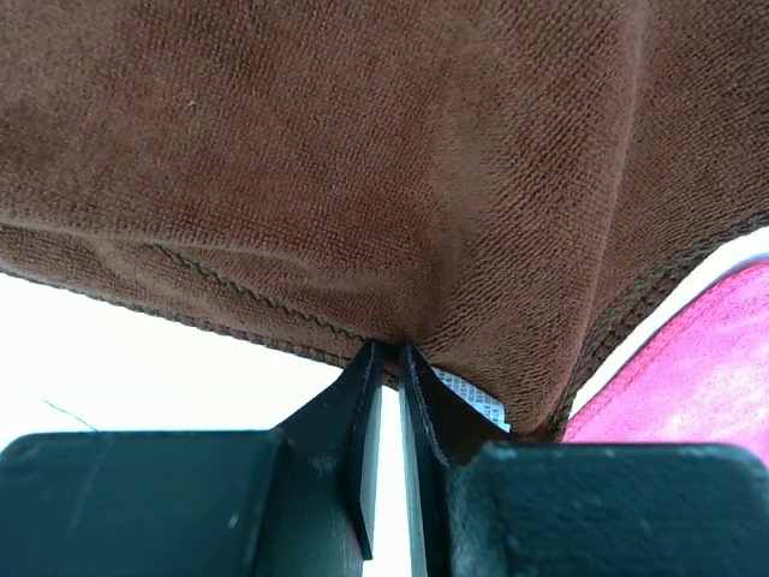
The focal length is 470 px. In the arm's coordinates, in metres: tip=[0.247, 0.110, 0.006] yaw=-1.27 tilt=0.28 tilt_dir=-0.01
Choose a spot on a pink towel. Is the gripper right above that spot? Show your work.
Pink towel: at (695, 385)
Where the gripper would land: (389, 352)
Error right in the picture: about 0.113 m
Error up in the picture: about -0.025 m
Picture right, in the arm's axes = (cos(yaw), sin(yaw)) = (cos(-1.27), sin(-1.27)) = (0.296, -0.955)
Picture up, in the arm's axes = (-sin(yaw), cos(yaw)) = (0.955, 0.296)
Move = error right * picture right + error up * picture up = 0.113 * (0.296, -0.955) + (-0.025) * (0.955, 0.296) = (0.010, -0.115) m
Target = tip + move = (0.247, 0.110) + (0.010, -0.115) = (0.257, -0.005) m
Distance to move = sqrt(0.010^2 + (-0.115)^2) = 0.115 m
Lined up (within 0.02 m)? 0.115 >= 0.02, so no
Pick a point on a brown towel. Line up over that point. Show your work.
Brown towel: at (484, 183)
Where the gripper would land: (389, 352)
Error right in the picture: about 0.021 m
Error up in the picture: about 0.061 m
Picture right, in the arm's axes = (cos(yaw), sin(yaw)) = (cos(-1.27), sin(-1.27)) = (0.296, -0.955)
Picture up, in the arm's axes = (-sin(yaw), cos(yaw)) = (0.955, 0.296)
Move = error right * picture right + error up * picture up = 0.021 * (0.296, -0.955) + 0.061 * (0.955, 0.296) = (0.064, -0.002) m
Target = tip + move = (0.247, 0.110) + (0.064, -0.002) = (0.311, 0.108) m
Distance to move = sqrt(0.064^2 + (-0.002)^2) = 0.064 m
Lined up already (within 0.02 m)? 0.064 >= 0.02, so no
